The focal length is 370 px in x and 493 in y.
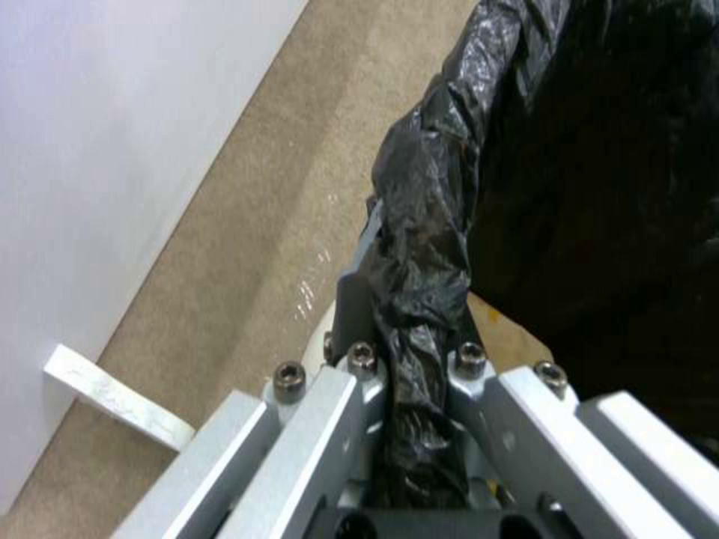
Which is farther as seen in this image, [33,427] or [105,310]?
[105,310]

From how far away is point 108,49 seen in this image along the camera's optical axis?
310 mm

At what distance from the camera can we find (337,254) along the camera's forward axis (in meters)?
0.611

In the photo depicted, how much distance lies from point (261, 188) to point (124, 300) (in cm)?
23.7

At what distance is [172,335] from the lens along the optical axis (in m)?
0.496

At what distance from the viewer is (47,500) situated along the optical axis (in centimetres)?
40.5

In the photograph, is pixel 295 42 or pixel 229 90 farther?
pixel 295 42

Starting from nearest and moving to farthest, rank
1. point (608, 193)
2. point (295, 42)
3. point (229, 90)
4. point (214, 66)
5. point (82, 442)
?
point (608, 193) < point (82, 442) < point (214, 66) < point (229, 90) < point (295, 42)

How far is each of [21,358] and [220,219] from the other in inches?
11.18

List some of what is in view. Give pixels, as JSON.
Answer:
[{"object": "folded black liner bag", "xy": [416, 284]}]

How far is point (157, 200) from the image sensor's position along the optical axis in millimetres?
468

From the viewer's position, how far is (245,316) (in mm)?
532

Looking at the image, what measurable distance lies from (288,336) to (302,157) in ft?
0.822

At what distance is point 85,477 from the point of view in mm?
420

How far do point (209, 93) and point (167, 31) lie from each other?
13.0 centimetres

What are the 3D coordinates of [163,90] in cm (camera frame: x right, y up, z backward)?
(-21.8, 14.8, -40.5)

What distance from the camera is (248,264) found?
0.559m

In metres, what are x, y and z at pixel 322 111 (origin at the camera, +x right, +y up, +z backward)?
(-0.071, 0.226, -0.701)
